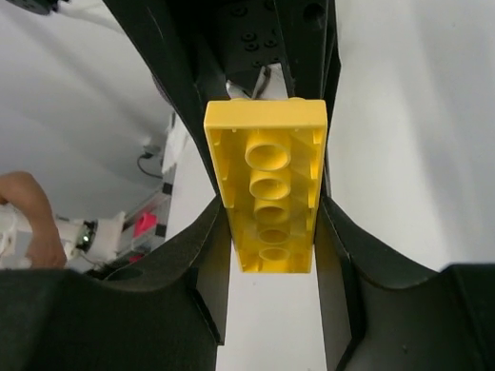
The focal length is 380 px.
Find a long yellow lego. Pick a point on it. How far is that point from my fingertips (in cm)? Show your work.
Where the fingertips would meet: pixel (274, 202), depth: about 14.9 cm
Long yellow lego: pixel (267, 144), depth: about 10.0 cm
Forward = object depth - fingertip depth = 10.0 - 14.9 = -4.9 cm
Right of the fingertips: about -0.1 cm
Down from the fingertips: about -2.3 cm
Straight-line distance = sqrt(forward^2 + right^2 + down^2) = sqrt((-4.9)^2 + (-0.1)^2 + (-2.3)^2) = 5.4 cm
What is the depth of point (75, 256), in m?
1.047
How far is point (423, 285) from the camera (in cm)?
4.2
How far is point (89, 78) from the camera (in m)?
1.134
